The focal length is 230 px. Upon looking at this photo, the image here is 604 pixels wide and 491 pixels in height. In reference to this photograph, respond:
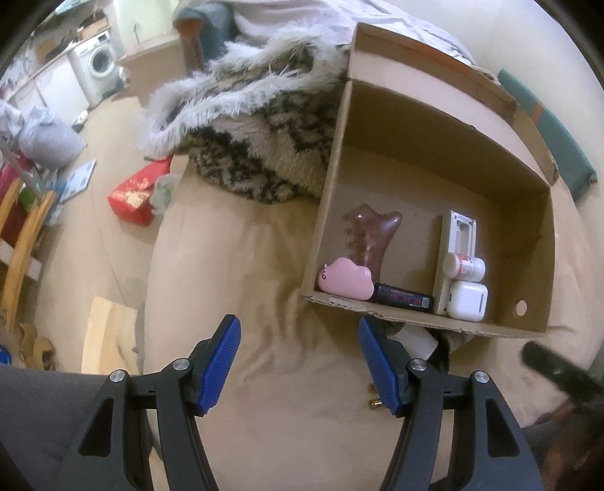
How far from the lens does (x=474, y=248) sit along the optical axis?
22.0cm

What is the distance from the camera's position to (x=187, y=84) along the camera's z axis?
0.781 feet

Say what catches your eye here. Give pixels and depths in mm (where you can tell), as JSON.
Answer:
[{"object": "red packet", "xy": [132, 196], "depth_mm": 686}, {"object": "washing machine", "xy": [100, 60]}, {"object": "patterned furry blanket", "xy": [261, 151], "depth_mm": 228}, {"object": "small white bottle", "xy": [464, 265], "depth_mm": 191}, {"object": "white case", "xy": [468, 297], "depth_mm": 195}, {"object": "white panel", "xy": [459, 234], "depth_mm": 223}]

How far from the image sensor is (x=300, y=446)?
0.527ft

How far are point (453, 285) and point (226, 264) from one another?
24.0 cm

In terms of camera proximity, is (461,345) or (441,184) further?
(441,184)

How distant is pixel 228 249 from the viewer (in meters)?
0.236

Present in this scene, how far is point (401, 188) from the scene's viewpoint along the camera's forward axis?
247 millimetres

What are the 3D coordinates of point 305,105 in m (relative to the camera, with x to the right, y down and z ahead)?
(0.006, -0.168, 0.220)

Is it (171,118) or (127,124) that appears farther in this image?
(127,124)

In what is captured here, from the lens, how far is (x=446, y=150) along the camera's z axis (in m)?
0.198

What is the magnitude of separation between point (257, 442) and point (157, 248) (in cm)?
23.5

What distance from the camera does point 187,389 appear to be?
0.063 metres

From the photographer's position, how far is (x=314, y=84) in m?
0.205

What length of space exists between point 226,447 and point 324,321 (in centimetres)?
15.9

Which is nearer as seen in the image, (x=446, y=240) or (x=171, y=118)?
(x=446, y=240)

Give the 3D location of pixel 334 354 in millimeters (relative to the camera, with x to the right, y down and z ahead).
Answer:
(32, 90, 201)

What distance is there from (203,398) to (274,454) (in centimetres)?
16.4
